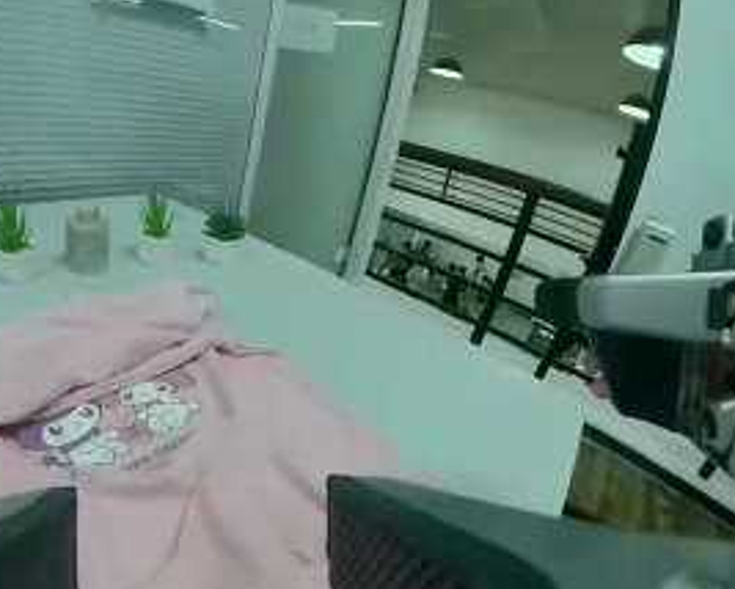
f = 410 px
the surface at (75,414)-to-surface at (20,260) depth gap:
12.0cm.
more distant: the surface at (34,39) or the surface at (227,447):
The surface at (34,39).
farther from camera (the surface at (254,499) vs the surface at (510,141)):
The surface at (510,141).
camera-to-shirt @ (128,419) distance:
29.7cm.
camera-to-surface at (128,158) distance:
92.1cm.
